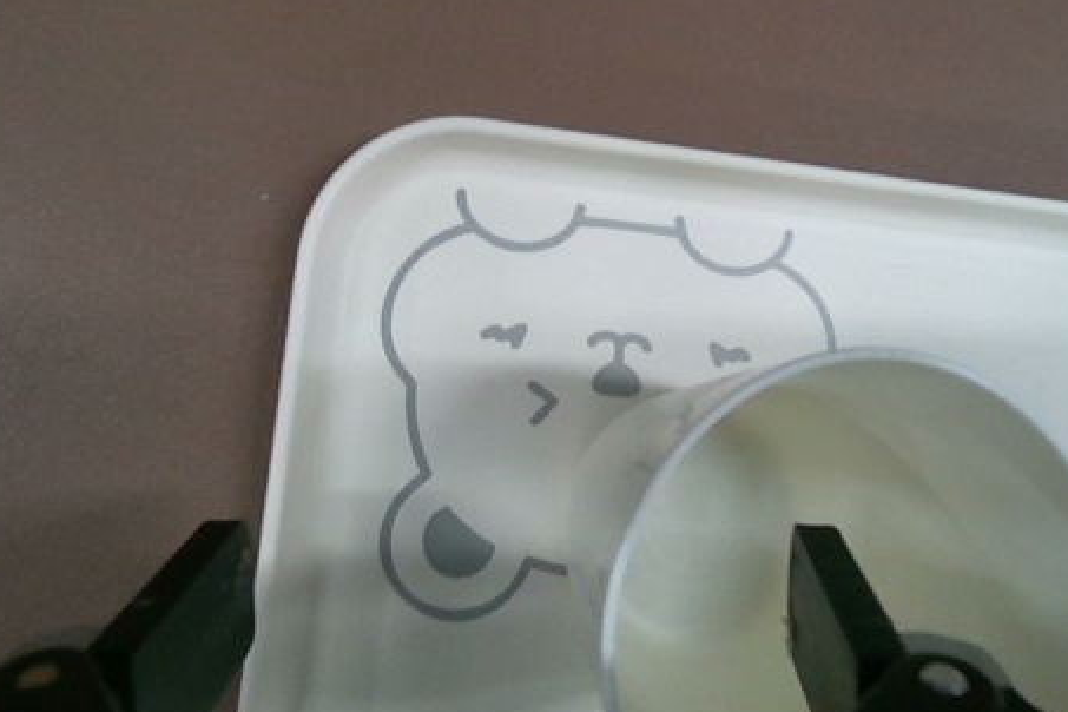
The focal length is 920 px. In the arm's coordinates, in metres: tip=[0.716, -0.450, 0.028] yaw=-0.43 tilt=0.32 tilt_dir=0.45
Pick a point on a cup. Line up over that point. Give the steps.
Cup: at (965, 519)
Going straight down, the gripper lands at: (501, 546)
Error right in the picture: about 0.083 m
Error up in the picture: about 0.007 m
Picture right, in the arm's axes = (cos(yaw), sin(yaw)) = (cos(-0.43), sin(-0.43)) = (0.909, -0.417)
Picture up, in the arm's axes = (-sin(yaw), cos(yaw)) = (0.417, 0.909)
Move = error right * picture right + error up * picture up = 0.083 * (0.909, -0.417) + 0.007 * (0.417, 0.909) = (0.078, -0.028) m
Target = tip + move = (0.716, -0.450) + (0.078, -0.028) = (0.794, -0.478) m
Length of the move = sqrt(0.078^2 + (-0.028)^2) = 0.083 m
Already lined up (within 0.02 m)? 0.083 >= 0.02, so no
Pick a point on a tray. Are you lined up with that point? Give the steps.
Tray: at (479, 255)
Going straight down, the gripper lands at: (501, 546)
Error right in the picture: about -0.004 m
Error up in the picture: about 0.062 m
Picture right, in the arm's axes = (cos(yaw), sin(yaw)) = (cos(-0.43), sin(-0.43)) = (0.909, -0.417)
Picture up, in the arm's axes = (-sin(yaw), cos(yaw)) = (0.417, 0.909)
Move = error right * picture right + error up * picture up = -0.004 * (0.909, -0.417) + 0.062 * (0.417, 0.909) = (0.022, 0.058) m
Target = tip + move = (0.716, -0.450) + (0.022, 0.058) = (0.738, -0.392) m
Length of the move = sqrt(0.022^2 + 0.058^2) = 0.062 m
Lined up (within 0.02 m)? 0.062 >= 0.02, so no
